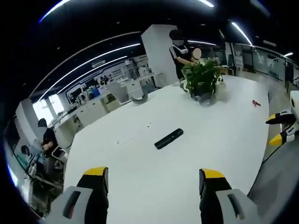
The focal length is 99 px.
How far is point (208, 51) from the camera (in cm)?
290.6
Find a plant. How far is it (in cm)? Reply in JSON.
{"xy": [202, 79], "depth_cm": 61.0}
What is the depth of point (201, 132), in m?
0.428
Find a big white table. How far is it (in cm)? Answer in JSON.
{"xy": [154, 182], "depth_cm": 29.9}
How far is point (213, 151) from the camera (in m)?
0.325
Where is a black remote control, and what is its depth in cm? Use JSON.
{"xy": [168, 138], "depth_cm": 45.0}
